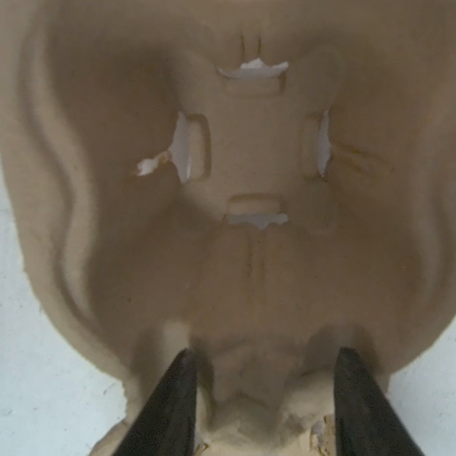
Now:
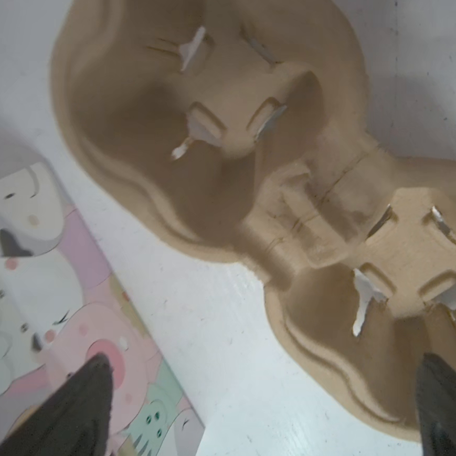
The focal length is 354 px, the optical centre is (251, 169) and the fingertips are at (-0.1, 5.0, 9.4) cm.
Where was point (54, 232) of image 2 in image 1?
out of view
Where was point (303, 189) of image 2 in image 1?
[284, 375]
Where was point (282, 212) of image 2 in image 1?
[229, 375]
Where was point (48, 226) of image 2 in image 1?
out of view
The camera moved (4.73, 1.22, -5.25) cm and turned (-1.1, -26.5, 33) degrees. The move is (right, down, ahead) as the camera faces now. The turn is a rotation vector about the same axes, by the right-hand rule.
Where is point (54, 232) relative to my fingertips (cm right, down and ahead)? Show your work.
Same point in image 1: out of view, so can't triangulate
Estimated depth ≈ 19.6 cm
Right of the camera ≈ -11.0 cm
Down from the camera ≈ 3.3 cm
Offset = (right, down, depth) - fingertips = (-11.0, 3.3, 19.6) - (-0.1, 5.0, 9.4) = (-10.9, -1.7, 10.2) cm
Between the fingers? no
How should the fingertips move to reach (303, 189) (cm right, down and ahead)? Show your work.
Same point in image 1: (284, 375)
Lens distortion: small
Without the rotation = (284, 375) rotated by (1.1, 26.5, -33) degrees = (605, 301)
Parallax in x = 605 - 303 = 302 px
Pixels from centre = 605 - 251 = 354 px
Depth = (focal length * move right - pixels from centre * move ahead) / parallax = (354 * 4.73 - 354 * (-5.25)) / 302 = (1674.42 - (-1858.5)) / 302 = 3532.92 / 302 = 11.7 cm
Right of the camera = (x - centre x) * depth / focal length = (303 - 251) * 11.7 / 354 = 1.7 cm
Down from the camera = (y - centre y) * depth / focal length = (189 - 169) * 11.7 / 354 = 0.7 cm
Offset = (right, down, depth) - fingertips = (1.7, 0.7, 11.7) - (-0.1, 5.0, 9.4) = (1.8, -4.3, 2.3) cm
Between the fingers? no
